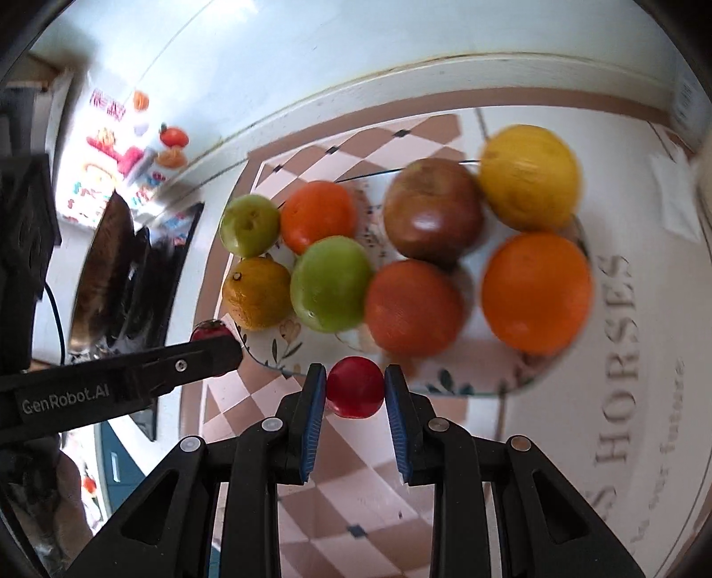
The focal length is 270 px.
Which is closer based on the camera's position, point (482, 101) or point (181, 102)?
point (482, 101)

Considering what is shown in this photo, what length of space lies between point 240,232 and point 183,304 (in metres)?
0.219

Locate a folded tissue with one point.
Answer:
(676, 213)

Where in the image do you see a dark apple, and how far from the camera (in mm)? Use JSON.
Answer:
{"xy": [432, 211], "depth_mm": 134}

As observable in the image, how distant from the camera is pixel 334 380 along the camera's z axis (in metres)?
0.123

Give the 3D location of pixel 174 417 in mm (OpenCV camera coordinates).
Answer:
(-239, 154, 285)

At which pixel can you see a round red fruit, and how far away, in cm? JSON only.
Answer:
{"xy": [354, 387], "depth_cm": 11.9}

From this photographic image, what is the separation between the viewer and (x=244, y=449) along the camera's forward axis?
0.205 ft

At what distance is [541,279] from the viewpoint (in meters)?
0.101

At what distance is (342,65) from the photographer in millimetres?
223

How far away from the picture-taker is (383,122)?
0.258 m

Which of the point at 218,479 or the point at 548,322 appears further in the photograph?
the point at 548,322

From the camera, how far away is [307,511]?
0.577 feet

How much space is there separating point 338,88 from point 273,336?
0.284 m

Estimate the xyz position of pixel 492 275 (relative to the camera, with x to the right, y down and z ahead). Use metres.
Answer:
(0.067, -0.013, 0.121)

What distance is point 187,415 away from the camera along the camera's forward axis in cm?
27.2

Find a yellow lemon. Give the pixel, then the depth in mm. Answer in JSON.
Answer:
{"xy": [528, 174], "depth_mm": 99}

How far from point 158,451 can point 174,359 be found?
35.9 cm

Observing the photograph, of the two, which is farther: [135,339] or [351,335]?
[135,339]

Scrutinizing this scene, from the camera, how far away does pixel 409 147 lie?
231mm

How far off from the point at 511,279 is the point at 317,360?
138 millimetres
